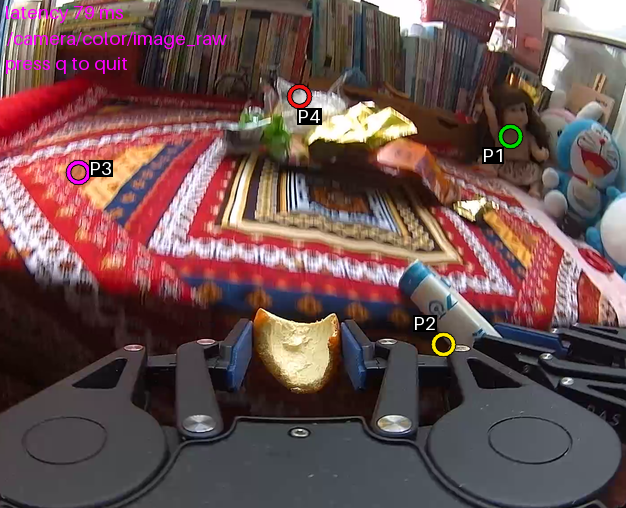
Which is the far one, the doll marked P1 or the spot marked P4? Measured from the camera, the farther of the doll marked P1 and the spot marked P4 is the doll marked P1.
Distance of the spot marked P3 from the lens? The spot marked P3 has a depth from the camera of 279 millimeters.
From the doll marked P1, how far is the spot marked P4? The distance of the doll marked P1 from the spot marked P4 is about 555 millimeters.
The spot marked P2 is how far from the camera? The spot marked P2 lies at roughly 228 millimeters from the camera.
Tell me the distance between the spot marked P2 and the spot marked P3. In the real scene, the spot marked P2 and the spot marked P3 are separated by 376 millimeters, point to point.
